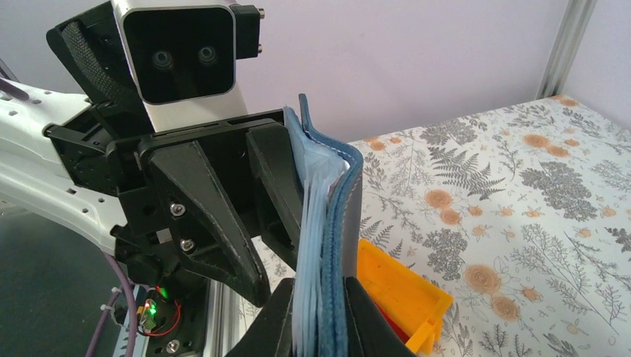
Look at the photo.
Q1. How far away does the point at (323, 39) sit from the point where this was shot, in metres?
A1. 0.565 m

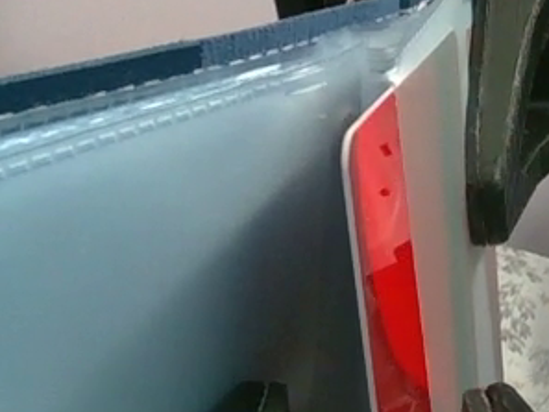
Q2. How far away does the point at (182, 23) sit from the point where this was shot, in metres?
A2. 0.848 m

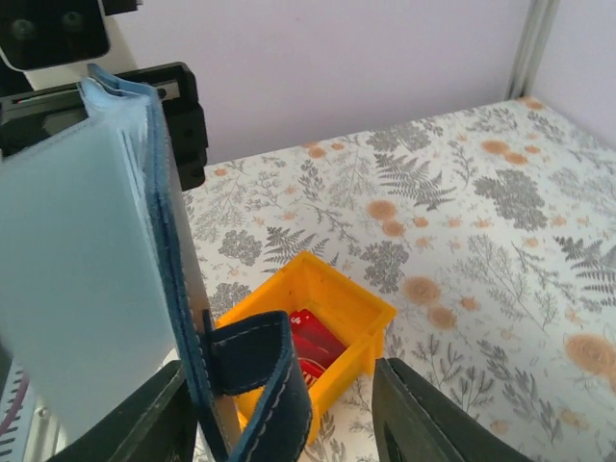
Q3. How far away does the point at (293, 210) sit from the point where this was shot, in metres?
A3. 0.607 m

